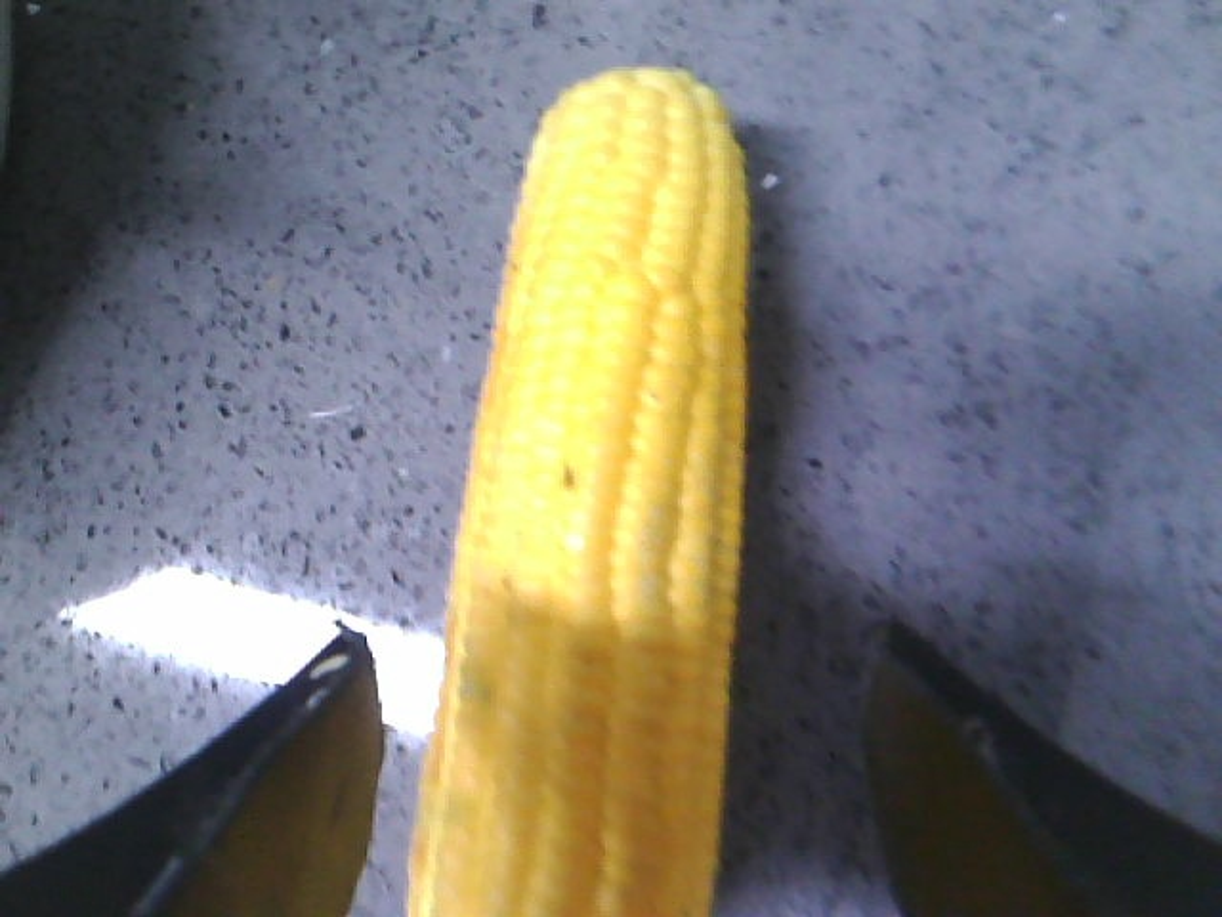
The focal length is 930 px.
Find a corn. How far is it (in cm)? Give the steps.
Location: (602, 499)
Endpoints: (466, 486), (742, 509)
Span in the image = sqrt((742 - 466)^2 + (509 - 486)^2) = 277 px
Real span ≈ 4.6 cm
Distance from the camera = focal length * real span / span in the image = 930 * 4.6 / 277 = 15.4 cm
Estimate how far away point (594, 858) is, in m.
0.13
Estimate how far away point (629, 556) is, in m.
0.14
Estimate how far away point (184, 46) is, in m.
0.21
